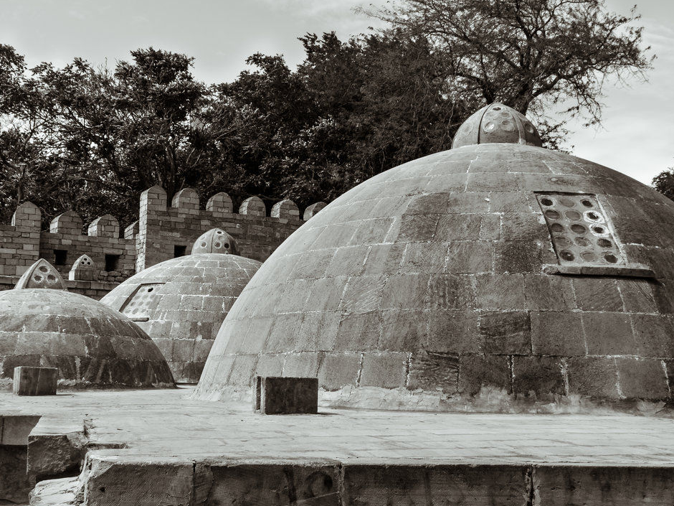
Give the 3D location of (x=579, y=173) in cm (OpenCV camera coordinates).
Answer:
(288, -94, 1125)

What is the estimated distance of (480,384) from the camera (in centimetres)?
922

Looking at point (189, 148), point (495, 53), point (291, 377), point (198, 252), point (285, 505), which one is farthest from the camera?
point (189, 148)

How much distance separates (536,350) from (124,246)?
2546 cm

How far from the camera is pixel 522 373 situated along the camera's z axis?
9193 mm

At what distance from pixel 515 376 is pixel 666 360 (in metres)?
1.52

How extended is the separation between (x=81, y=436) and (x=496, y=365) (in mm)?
4472

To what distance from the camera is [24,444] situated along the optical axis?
30.8 feet

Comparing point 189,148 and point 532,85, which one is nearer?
point 532,85

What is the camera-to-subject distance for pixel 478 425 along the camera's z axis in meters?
7.47

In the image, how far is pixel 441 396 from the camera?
923cm

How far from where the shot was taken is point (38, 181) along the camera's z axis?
40.8 meters

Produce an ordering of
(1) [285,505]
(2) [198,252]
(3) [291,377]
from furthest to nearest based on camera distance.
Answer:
(2) [198,252]
(3) [291,377]
(1) [285,505]

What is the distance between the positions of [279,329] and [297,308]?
316 mm

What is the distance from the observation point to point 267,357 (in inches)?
418

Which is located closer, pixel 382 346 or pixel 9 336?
pixel 382 346

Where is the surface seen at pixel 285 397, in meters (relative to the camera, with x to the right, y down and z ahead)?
(-0.46, 1.28, 8.47)

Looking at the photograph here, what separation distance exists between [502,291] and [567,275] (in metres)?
0.73

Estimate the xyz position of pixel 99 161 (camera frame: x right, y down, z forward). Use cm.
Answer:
(-1018, -390, 4065)

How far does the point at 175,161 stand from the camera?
40.5 m

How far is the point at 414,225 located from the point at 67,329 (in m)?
7.33

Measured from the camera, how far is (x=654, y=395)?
9106mm

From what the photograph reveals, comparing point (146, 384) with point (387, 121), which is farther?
point (387, 121)
